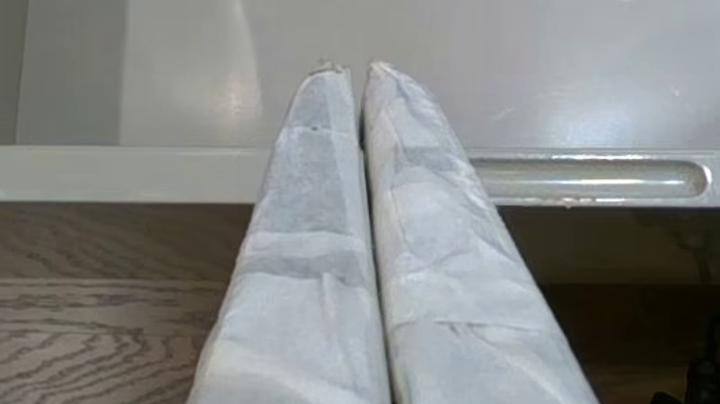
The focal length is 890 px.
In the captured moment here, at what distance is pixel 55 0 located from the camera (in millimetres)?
524

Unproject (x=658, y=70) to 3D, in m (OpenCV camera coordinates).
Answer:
(0.171, -0.077, 0.529)

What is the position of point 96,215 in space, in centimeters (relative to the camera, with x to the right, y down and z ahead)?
(-9.2, 0.5, 31.4)

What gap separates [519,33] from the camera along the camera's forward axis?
0.530 m

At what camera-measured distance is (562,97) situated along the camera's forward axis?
523mm

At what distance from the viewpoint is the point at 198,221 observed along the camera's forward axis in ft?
1.059

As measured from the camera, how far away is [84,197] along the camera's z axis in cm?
29.3

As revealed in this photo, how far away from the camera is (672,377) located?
869 mm

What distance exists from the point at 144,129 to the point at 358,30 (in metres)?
0.137

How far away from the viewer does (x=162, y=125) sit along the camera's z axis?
0.508 meters

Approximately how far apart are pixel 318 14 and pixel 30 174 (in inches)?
10.59

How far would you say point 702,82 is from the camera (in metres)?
0.529

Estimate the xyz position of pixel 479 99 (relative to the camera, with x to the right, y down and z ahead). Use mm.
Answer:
(69, -60, 521)

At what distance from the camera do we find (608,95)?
0.524 m
